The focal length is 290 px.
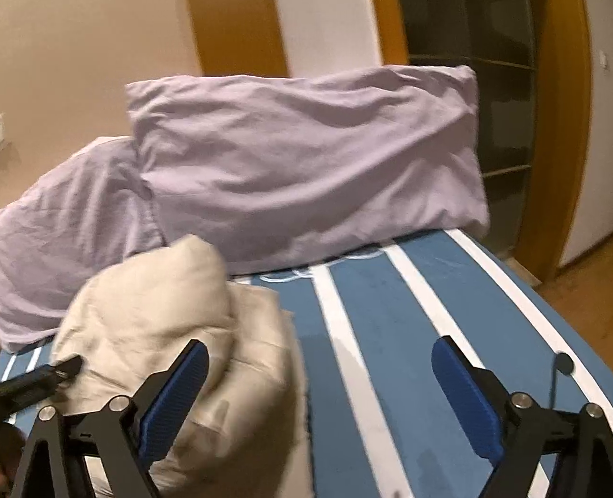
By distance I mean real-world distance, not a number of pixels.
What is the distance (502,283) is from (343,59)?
19.64 inches

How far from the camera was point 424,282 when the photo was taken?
40.4 centimetres

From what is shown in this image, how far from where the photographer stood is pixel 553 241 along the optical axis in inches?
41.55

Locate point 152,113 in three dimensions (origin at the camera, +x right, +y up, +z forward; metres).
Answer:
(-0.253, 0.222, 0.395)

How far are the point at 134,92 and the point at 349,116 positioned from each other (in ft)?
1.224

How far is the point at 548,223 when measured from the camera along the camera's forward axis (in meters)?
1.063

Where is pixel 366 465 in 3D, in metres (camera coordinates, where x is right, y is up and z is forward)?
(0.053, -0.201, 0.215)

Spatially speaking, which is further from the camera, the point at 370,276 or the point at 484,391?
the point at 370,276

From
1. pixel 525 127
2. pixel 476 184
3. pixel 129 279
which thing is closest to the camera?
pixel 129 279

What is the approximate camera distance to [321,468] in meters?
0.221

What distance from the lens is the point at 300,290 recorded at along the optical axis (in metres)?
0.441

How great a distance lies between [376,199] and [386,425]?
0.338 m

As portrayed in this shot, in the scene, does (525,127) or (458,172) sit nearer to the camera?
(458,172)

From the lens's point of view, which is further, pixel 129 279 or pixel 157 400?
pixel 129 279

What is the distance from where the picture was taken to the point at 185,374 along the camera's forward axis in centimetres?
9.1

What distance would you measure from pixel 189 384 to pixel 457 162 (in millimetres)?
578

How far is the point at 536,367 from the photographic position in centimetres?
24.3

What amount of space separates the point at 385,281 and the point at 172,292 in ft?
1.035

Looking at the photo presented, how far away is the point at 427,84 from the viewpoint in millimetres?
453

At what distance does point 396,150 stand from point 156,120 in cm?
39.5

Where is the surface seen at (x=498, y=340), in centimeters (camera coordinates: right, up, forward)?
(23.5, -11.0, 29.2)

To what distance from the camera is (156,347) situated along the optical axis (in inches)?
6.63

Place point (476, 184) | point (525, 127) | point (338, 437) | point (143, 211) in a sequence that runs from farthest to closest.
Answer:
point (525, 127) → point (476, 184) → point (143, 211) → point (338, 437)
